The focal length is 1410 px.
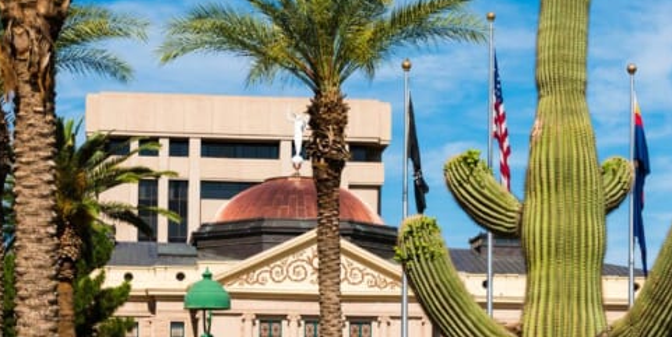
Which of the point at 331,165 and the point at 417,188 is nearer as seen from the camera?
the point at 331,165

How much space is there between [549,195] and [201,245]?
62.6 m

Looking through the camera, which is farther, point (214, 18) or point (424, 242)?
point (214, 18)

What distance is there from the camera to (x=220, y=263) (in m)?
72.7

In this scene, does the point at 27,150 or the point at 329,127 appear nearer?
the point at 27,150

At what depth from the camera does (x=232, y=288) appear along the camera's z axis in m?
71.6

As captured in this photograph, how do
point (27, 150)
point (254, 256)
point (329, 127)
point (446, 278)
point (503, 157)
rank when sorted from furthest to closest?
point (254, 256) > point (503, 157) > point (329, 127) > point (27, 150) > point (446, 278)

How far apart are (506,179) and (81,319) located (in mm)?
18078

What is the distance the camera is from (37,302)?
63.6ft

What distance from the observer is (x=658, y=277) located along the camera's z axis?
49.7ft

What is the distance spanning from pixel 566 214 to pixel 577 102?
4.40 ft

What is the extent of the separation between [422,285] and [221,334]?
56326 millimetres

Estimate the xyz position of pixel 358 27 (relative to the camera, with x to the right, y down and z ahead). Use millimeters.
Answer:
(481, -3037, 30318)

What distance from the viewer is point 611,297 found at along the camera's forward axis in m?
75.7

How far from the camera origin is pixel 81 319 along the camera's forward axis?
1863 inches

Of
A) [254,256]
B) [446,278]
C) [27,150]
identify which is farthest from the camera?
[254,256]

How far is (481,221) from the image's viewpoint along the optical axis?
1658cm

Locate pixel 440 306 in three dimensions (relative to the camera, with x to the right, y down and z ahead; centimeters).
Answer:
(116, 153, 1569)

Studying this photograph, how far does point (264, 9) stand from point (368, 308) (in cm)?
4399

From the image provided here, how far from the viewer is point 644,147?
37202 millimetres

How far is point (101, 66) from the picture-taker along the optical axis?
3053 cm

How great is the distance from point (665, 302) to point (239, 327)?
5790 cm

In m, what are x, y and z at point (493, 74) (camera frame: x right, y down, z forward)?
(4.03, -2.39, 35.92)
